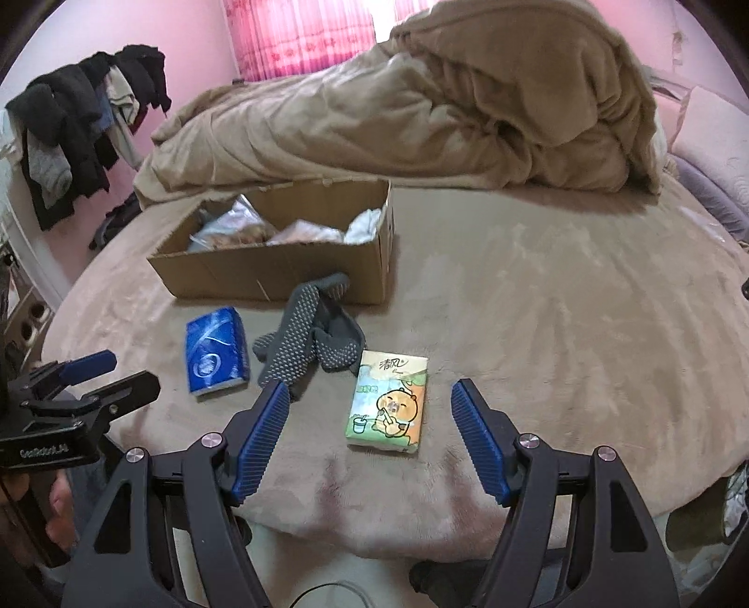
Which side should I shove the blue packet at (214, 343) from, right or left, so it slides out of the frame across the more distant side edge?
Left

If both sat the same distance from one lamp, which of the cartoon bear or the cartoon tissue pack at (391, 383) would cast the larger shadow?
The cartoon tissue pack

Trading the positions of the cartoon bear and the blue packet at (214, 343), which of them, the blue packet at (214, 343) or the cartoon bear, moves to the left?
The cartoon bear

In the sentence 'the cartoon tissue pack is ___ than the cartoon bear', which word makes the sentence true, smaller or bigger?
Bigger

